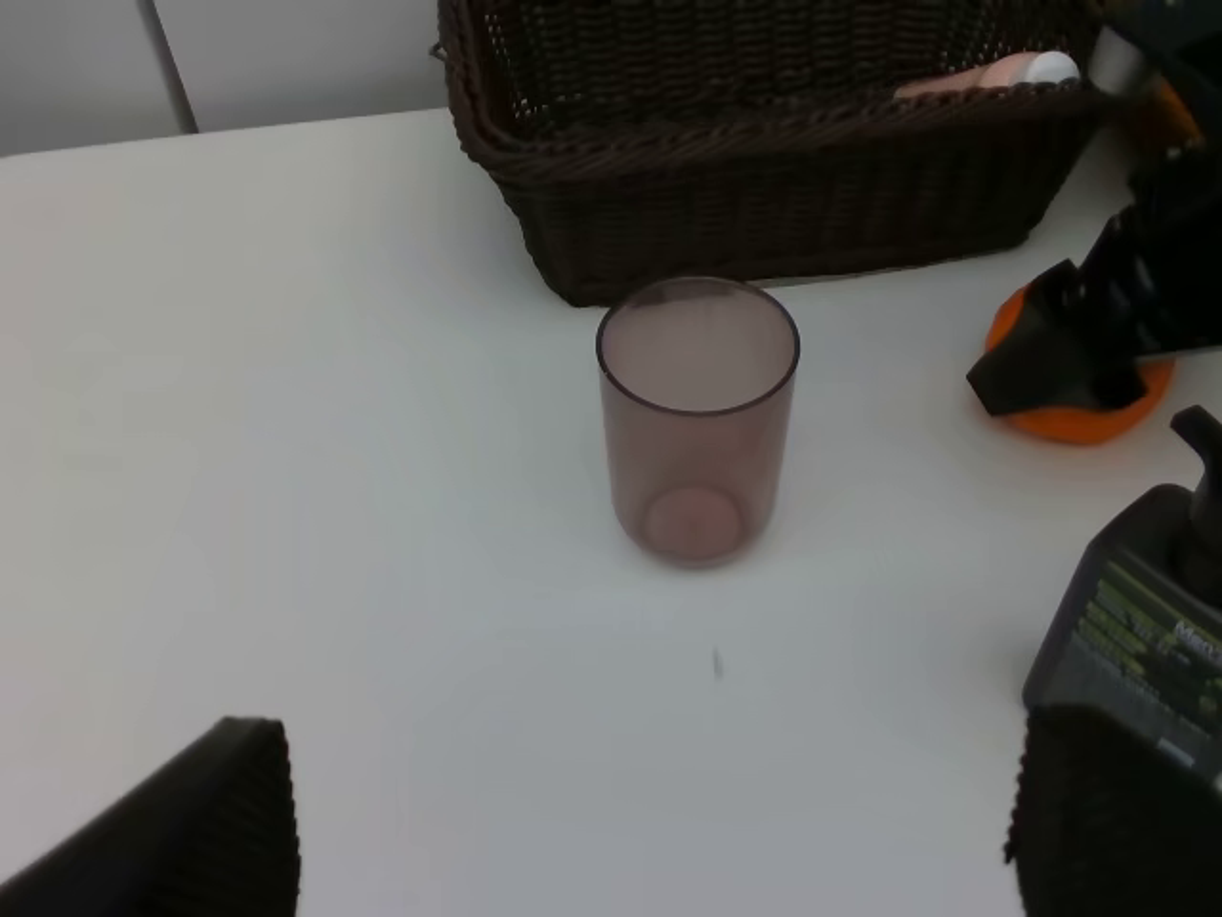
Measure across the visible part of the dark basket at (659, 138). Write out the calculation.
True size ≈ 26.6 cm
Edge pixels: (468, 152), (1077, 152)
Apparent size = 1077 - 468 = 609 px
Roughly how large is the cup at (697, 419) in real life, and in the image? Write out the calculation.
True size ≈ 10.9 cm
Edge pixels: (697, 277), (697, 564)
Apparent size = 564 - 277 = 287 px
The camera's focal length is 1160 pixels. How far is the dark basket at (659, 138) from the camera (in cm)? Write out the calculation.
Distance = focal length × true size / apparent size = 1160 × 26.6 / 609 = 50.7 cm
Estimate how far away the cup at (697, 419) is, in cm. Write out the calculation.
Distance = focal length × true size / apparent size = 1160 × 10.9 / 287 = 44.1 cm
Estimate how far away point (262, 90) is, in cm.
69.3
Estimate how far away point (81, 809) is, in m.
0.402
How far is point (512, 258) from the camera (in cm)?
58.1
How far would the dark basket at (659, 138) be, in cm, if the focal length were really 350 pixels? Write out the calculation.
Distance = focal length × true size / apparent size = 350 × 26.6 / 609 = 15.3 cm
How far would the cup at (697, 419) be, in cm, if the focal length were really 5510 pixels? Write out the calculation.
Distance = focal length × true size / apparent size = 5510 × 10.9 / 287 = 209.3 cm
